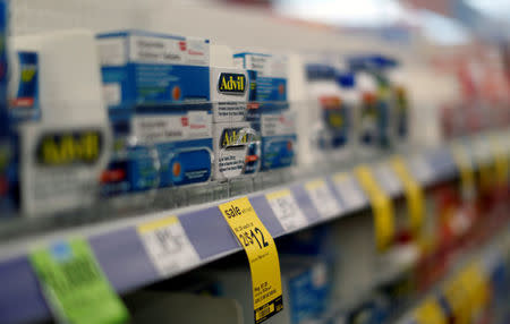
<question>Depth reading at the advil logo at (69, 148)?</question>
<answer>26.9 inches</answer>
<question>Distance from camera: which is greater, the advil box at (153, 68) or the yellow sale tag at (377, 207)?</question>
<answer>the yellow sale tag</answer>
<question>Next, the distance between the yellow sale tag at (377, 207) and the advil logo at (69, 148).</question>
<answer>26.4 inches</answer>
<question>Compared with point (364, 155), is point (82, 188) closer to the camera? Reply YES or NO.</question>
<answer>YES</answer>
<question>depth from camera for point (142, 259)</question>
<answer>27.7 inches</answer>
<question>I want to know how far point (53, 167) is from the advil box at (153, 68).</question>
<answer>6.1 inches</answer>
<question>How far from the camera would you say point (53, 167) is?</question>
<answer>26.6 inches</answer>
